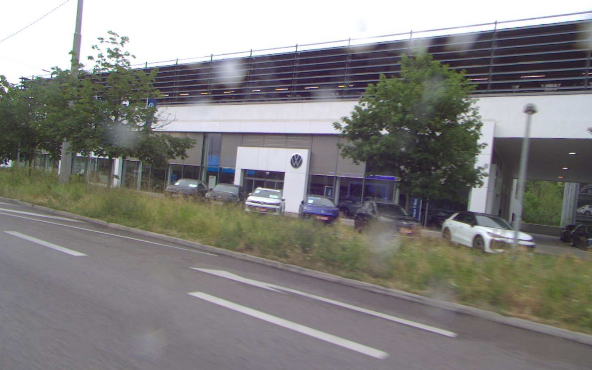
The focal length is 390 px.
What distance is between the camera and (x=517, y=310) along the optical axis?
679 centimetres

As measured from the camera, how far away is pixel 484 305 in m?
6.91

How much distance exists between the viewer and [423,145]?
1664 cm

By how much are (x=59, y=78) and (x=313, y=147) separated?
57.6ft

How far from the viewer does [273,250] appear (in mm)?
9669

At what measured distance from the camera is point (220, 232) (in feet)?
36.8

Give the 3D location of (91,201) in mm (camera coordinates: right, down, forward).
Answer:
(-7782, 624, 15290)

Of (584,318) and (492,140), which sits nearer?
(584,318)

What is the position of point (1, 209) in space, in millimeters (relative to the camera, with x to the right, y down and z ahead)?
(-9986, 832, 13728)

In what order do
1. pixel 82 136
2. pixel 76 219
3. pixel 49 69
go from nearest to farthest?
pixel 76 219 → pixel 82 136 → pixel 49 69

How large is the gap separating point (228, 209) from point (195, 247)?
7.33ft

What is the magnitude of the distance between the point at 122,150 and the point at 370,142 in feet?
33.5

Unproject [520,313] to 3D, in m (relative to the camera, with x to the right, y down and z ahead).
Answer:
(3.94, 2.17, 6.68)

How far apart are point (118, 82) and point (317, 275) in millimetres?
12855

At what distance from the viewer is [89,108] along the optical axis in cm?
1827

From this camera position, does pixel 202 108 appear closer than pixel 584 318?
No

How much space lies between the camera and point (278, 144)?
107 feet

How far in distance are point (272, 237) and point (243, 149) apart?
80.8ft

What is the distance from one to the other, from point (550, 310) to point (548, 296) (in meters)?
0.31

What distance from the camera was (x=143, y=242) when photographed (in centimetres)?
1032

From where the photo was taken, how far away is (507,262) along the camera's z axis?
8280 mm

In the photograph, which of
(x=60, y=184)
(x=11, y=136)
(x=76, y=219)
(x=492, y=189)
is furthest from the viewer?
(x=492, y=189)

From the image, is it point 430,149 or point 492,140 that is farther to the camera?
point 492,140
